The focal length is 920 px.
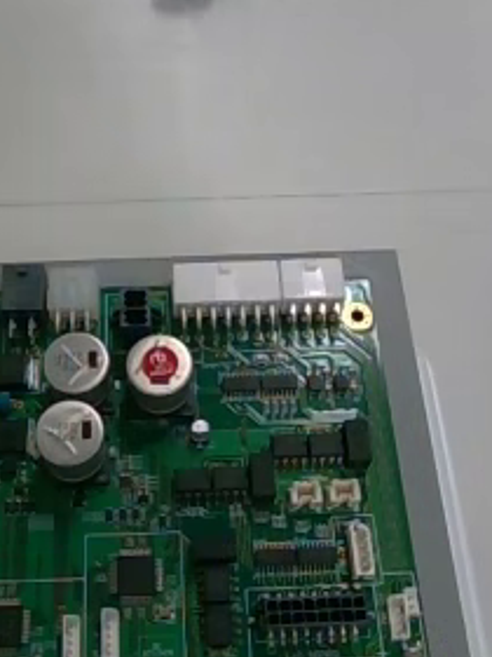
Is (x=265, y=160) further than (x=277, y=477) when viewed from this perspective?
Yes

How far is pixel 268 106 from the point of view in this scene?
1.640 ft

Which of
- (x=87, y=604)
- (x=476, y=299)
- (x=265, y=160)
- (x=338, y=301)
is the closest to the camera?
(x=87, y=604)

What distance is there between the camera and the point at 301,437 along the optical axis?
0.850 feet

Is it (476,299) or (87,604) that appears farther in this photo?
(476,299)

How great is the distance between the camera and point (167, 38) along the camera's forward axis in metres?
0.522

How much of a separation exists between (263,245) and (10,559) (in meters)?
0.245

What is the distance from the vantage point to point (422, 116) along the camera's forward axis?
50.0 cm

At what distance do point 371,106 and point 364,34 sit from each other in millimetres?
57

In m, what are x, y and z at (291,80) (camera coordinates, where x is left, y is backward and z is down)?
(-0.025, -0.509, -0.139)

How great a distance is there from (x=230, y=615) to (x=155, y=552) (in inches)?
0.99

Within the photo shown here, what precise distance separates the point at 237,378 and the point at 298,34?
0.322m

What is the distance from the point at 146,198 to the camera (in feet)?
1.530

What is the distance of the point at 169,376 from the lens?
250 mm

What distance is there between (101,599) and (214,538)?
0.033m

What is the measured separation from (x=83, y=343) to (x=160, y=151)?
249 millimetres

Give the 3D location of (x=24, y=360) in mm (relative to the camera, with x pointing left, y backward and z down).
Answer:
(64, -262, 9)

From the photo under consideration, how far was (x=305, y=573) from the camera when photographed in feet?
0.815

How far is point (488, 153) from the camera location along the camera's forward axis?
490mm

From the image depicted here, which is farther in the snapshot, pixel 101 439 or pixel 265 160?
pixel 265 160

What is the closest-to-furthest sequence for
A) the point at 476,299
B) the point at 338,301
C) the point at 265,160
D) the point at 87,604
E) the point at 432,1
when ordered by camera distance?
1. the point at 87,604
2. the point at 338,301
3. the point at 476,299
4. the point at 265,160
5. the point at 432,1

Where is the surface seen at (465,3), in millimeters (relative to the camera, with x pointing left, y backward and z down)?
(-130, -545, -194)

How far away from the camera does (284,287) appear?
0.890 ft
